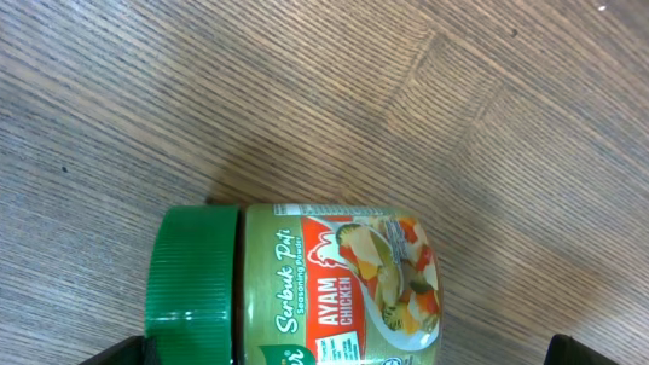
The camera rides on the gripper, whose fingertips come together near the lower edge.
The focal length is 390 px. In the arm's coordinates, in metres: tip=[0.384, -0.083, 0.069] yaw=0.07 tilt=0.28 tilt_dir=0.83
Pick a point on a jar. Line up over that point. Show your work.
Jar: pixel (294, 301)
Going straight down, the gripper lands at: (332, 316)
Gap right in the image ≈ -0.011 m
Gap up in the image ≈ 0.005 m
Image right, in the arm's axes = (cos(yaw), sin(yaw)) = (cos(0.07), sin(0.07)) = (0.998, 0.070)
Image up, in the arm's axes = (-sin(yaw), cos(yaw)) = (-0.070, 0.998)
Move = gap right × image right + gap up × image up = -0.011 × (0.998, 0.070) + 0.005 × (-0.070, 0.998) = (-0.011, 0.004) m
Target = tip + move = (0.384, -0.083) + (-0.011, 0.004) = (0.373, -0.079) m
Distance to move = √((-0.011)² + 0.004²) = 0.012 m
Already lined up (within 0.02 m)? 0.012 < 0.02, so yes
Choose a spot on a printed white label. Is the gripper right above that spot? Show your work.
Printed white label: pixel (340, 346)
Going straight down, the gripper lands at: (332, 316)
Gap right in the image ≈ 0.001 m
Gap up in the image ≈ -0.009 m
Image right, in the arm's axes = (cos(yaw), sin(yaw)) = (cos(0.07), sin(0.07)) = (0.998, 0.070)
Image up, in the arm's axes = (-sin(yaw), cos(yaw)) = (-0.070, 0.998)
Move = gap right × image right + gap up × image up = 0.001 × (0.998, 0.070) + (-0.009) × (-0.070, 0.998) = (0.002, -0.009) m
Target = tip + move = (0.384, -0.083) + (0.002, -0.009) = (0.386, -0.092) m
Distance to move = √(0.002² + (-0.009)²) = 0.009 m
Lined up (within 0.02 m)? 0.009 < 0.02, so yes
